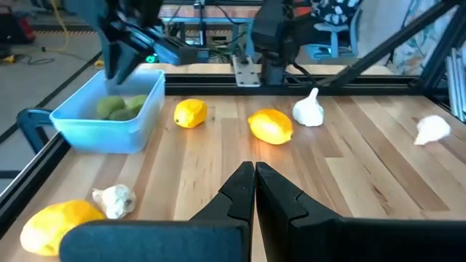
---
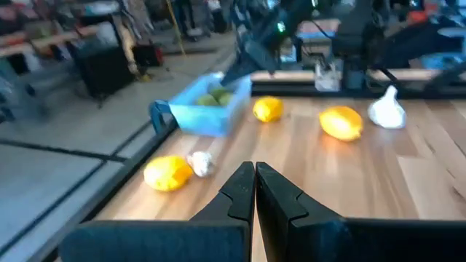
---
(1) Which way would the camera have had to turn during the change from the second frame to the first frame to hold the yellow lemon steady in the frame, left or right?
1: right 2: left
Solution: 1
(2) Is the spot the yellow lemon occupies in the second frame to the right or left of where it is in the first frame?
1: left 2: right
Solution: 1
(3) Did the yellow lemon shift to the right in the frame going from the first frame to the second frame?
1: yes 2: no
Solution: 2
